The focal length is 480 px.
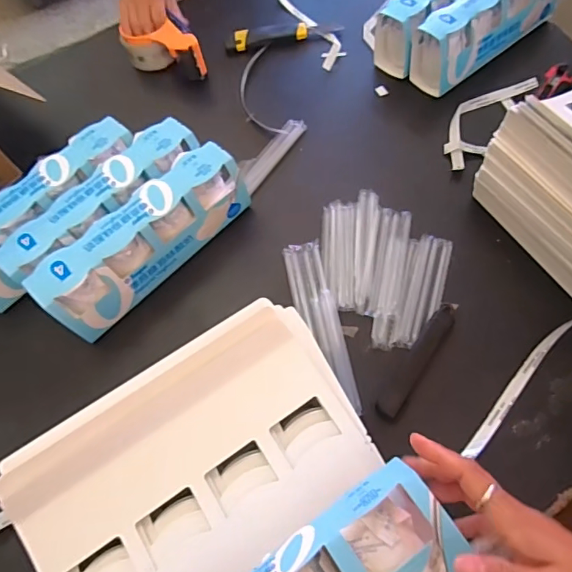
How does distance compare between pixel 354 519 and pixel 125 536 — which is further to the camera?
pixel 125 536

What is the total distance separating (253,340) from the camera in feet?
1.45

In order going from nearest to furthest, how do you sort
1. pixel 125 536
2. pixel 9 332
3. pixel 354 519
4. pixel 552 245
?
pixel 354 519
pixel 125 536
pixel 552 245
pixel 9 332

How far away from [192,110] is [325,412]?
0.62 m

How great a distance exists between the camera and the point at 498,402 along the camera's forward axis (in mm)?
518

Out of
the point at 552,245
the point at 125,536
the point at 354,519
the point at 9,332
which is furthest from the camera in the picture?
the point at 9,332

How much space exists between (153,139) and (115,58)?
0.31 metres

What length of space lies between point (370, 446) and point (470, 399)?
17.4 cm

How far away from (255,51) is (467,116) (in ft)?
1.20

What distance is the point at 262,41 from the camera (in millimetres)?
797

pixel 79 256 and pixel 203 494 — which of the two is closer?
pixel 203 494

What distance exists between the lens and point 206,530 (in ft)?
1.32

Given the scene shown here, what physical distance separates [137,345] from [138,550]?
0.27 metres

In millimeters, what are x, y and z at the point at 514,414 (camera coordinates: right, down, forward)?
(249, 139, 511)

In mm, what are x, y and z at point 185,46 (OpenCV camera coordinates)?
(-152, -365, 736)

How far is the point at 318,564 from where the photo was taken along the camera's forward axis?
0.33 metres

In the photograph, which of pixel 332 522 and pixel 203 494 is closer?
pixel 332 522

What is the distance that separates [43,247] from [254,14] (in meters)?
0.56

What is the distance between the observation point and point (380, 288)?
0.58 m

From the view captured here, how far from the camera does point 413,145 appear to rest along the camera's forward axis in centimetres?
68.4

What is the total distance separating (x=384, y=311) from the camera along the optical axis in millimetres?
569

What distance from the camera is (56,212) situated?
58.8 cm

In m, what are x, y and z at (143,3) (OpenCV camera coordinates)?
(-0.221, -0.444, 0.762)
